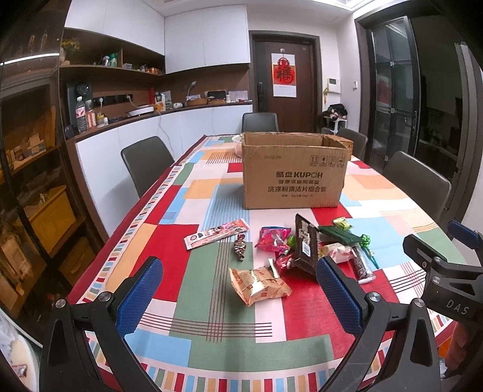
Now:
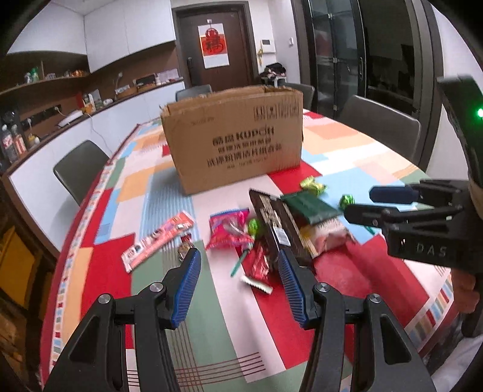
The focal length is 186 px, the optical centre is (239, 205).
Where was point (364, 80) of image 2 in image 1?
[416, 134]
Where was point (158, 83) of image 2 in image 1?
[227, 100]
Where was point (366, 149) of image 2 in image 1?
[396, 203]
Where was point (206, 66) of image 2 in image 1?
[274, 94]
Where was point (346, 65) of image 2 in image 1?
[403, 116]
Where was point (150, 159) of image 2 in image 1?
[216, 171]
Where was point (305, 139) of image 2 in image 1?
[346, 186]
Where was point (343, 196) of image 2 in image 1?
[362, 235]
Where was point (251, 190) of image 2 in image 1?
[297, 214]
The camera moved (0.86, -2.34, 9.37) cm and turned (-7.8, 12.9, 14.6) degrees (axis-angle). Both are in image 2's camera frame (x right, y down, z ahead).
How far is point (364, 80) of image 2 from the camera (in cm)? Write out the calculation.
Same point in image 1: (416, 134)
Lens distortion: too large to triangulate
Estimated depth ≈ 98.4 cm
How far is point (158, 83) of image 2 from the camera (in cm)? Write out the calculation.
Same point in image 1: (227, 100)
Lens distortion: too large to triangulate
Estimated depth ≈ 166.2 cm
